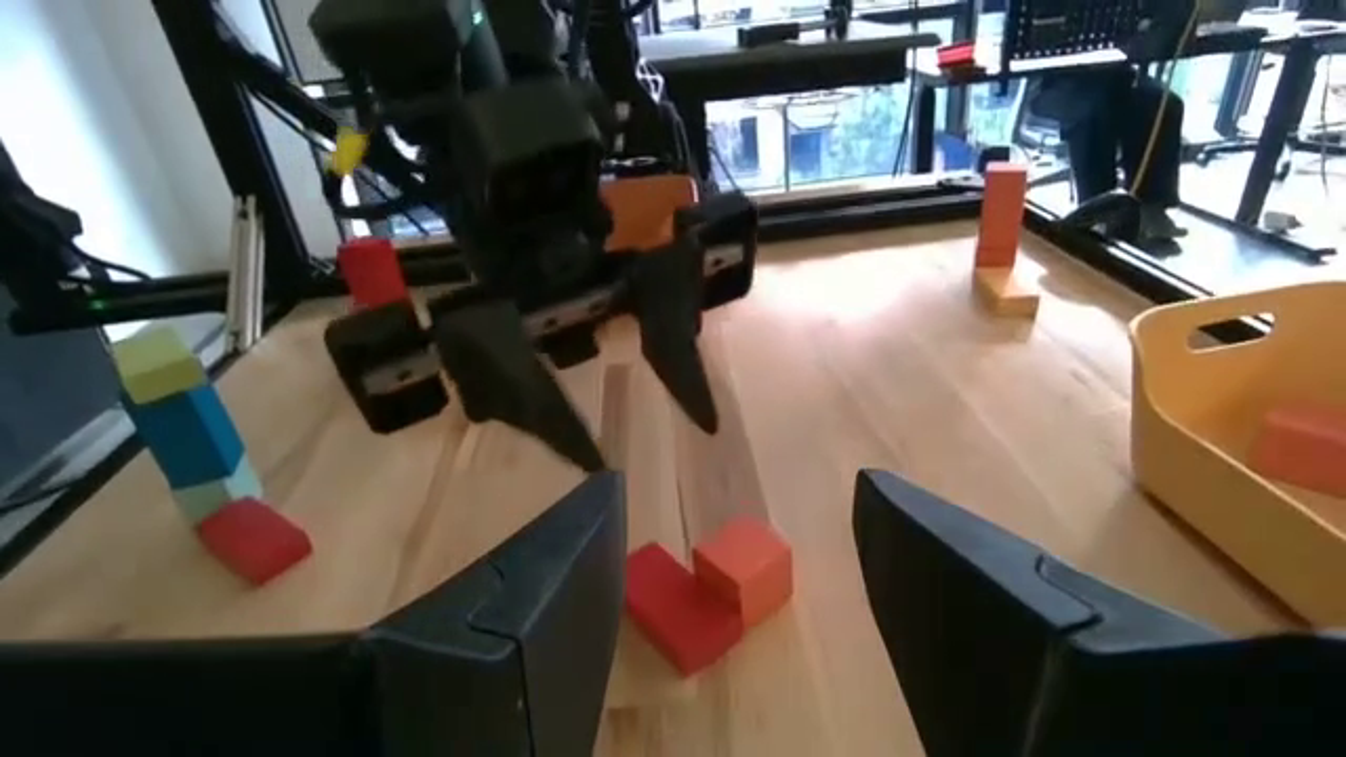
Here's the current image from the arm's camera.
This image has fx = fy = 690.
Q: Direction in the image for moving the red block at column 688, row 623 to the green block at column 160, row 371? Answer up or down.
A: up
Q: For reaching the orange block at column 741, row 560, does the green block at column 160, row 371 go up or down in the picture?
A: down
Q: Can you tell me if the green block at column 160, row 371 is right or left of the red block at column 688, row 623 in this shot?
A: left
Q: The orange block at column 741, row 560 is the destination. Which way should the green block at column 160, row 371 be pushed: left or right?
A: right
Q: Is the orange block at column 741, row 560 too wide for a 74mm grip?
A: no
